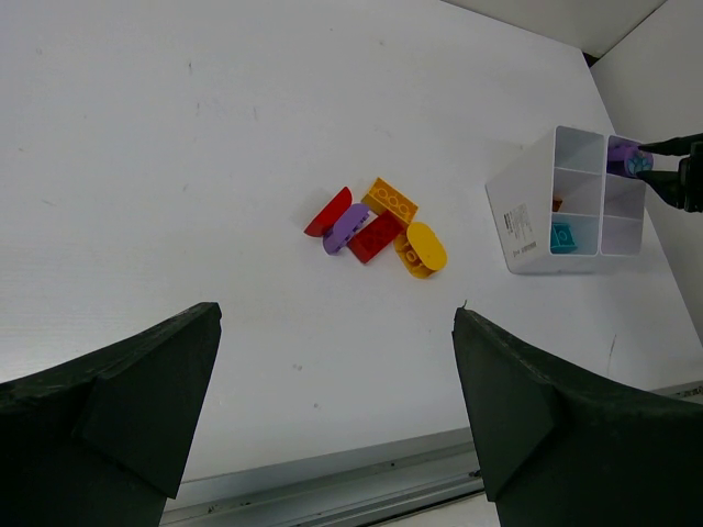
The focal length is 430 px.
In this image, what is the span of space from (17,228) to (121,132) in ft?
0.44

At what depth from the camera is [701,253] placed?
75.3cm

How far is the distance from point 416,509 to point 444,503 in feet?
0.11

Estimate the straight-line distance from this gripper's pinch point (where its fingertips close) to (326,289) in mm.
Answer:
312

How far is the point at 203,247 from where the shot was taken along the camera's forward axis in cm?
42.1

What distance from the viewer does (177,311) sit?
390 mm

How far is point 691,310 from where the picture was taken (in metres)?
0.77

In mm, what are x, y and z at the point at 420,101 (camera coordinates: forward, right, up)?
(634, 101, 245)

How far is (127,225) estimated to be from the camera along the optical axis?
0.40 m

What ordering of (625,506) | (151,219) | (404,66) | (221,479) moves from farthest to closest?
(404,66)
(151,219)
(221,479)
(625,506)

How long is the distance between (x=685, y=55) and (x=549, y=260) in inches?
22.49

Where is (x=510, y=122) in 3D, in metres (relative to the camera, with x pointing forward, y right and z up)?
(0.712, 0.263, 0.241)

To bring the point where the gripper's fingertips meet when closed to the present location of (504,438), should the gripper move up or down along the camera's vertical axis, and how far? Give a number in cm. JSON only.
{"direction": "down", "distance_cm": 2.3}

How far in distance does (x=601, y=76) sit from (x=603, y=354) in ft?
2.17

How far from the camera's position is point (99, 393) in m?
0.08

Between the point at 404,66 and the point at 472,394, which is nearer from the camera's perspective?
the point at 472,394

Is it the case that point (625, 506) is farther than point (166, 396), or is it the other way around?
point (166, 396)

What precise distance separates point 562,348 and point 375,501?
0.33m

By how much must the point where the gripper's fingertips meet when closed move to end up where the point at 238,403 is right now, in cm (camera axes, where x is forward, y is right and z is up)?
(23.5, -9.5, -10.5)

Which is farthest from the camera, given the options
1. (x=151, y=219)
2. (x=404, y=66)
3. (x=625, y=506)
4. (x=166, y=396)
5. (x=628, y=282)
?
(x=628, y=282)

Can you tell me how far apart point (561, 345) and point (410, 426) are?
0.27 meters

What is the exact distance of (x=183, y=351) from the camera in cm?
11.9

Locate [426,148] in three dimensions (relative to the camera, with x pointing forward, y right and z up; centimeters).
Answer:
(60.4, 10.5, 16.6)

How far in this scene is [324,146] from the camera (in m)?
0.53

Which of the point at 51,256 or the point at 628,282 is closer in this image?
the point at 51,256

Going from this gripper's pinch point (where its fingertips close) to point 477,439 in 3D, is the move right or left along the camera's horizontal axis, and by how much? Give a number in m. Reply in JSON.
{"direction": "right", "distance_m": 0.041}

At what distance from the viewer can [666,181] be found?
1.690ft
